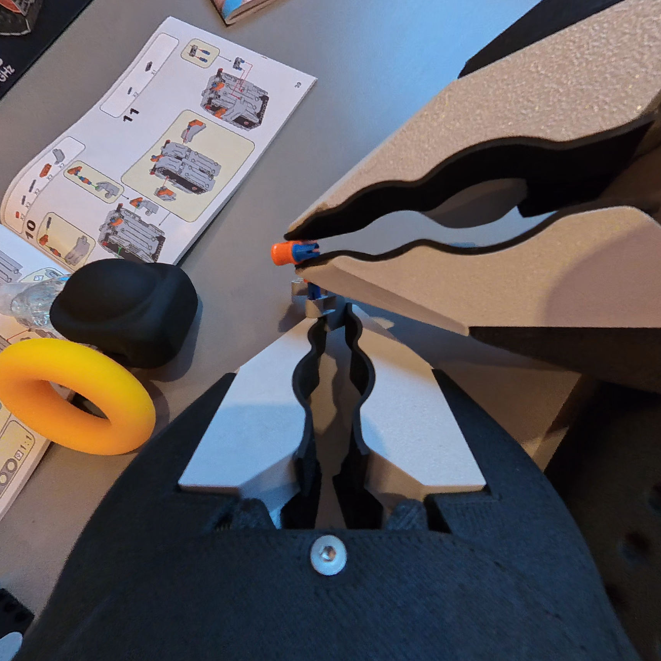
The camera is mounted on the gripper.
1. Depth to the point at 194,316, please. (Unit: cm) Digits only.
17.8
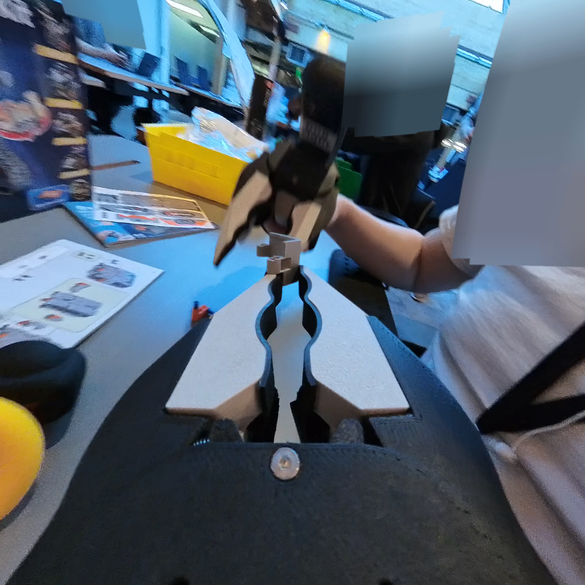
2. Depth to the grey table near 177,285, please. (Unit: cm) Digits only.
30.2
